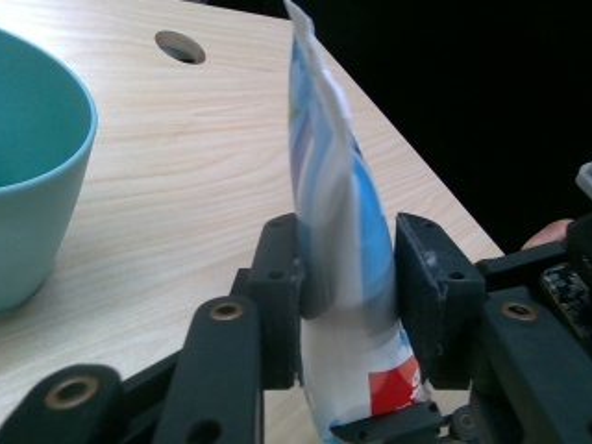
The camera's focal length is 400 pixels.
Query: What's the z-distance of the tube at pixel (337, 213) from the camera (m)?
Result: 0.086 metres
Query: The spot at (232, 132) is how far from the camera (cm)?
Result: 35.8 centimetres
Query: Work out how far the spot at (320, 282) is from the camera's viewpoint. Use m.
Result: 0.095 metres
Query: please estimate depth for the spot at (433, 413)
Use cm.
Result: 13.9 centimetres
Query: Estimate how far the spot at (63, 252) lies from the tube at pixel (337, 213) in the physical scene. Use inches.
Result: 7.6 inches
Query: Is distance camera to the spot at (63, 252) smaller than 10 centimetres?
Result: no
